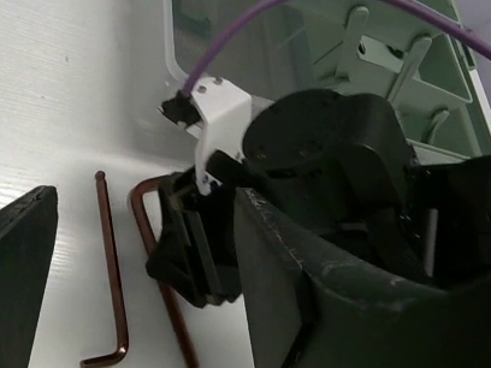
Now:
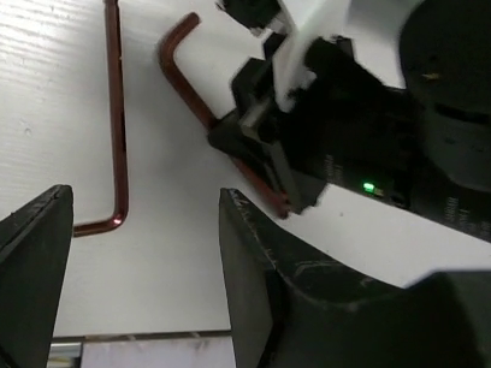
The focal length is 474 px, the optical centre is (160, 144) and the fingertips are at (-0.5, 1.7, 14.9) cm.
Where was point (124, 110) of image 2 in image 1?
[117, 254]
